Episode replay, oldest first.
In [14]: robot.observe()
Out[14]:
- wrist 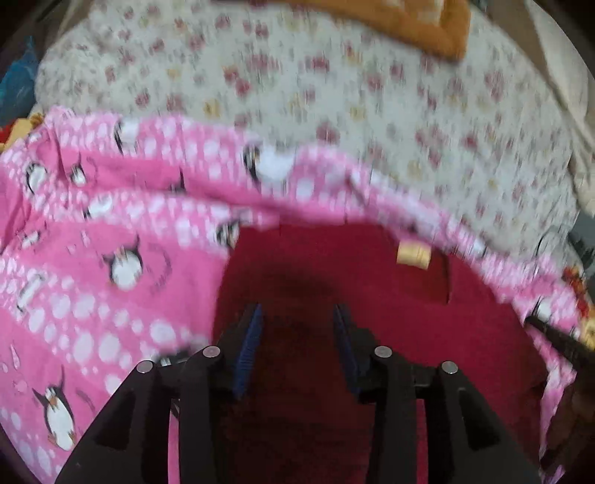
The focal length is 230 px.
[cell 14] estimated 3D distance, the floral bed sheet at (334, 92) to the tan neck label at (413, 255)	0.214 meters
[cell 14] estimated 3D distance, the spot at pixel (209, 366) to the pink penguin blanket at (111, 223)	0.202 meters
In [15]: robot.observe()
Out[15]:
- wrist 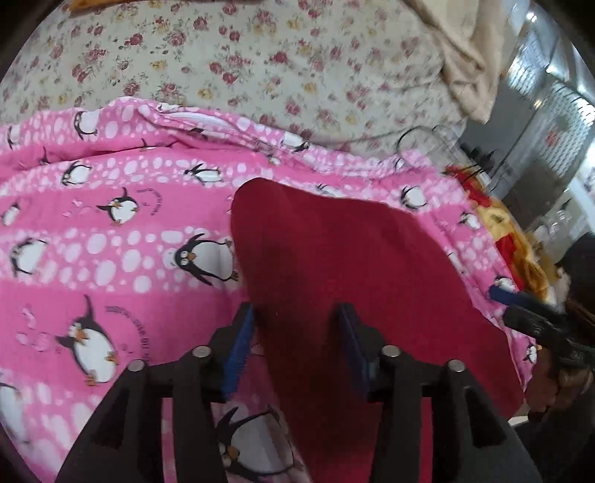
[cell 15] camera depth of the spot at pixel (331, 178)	0.373 meters
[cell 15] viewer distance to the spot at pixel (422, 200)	0.368 meters
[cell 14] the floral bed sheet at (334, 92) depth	0.228 meters
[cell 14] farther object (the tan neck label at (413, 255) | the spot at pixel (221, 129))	The tan neck label at (413, 255)
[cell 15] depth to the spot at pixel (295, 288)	0.117 meters
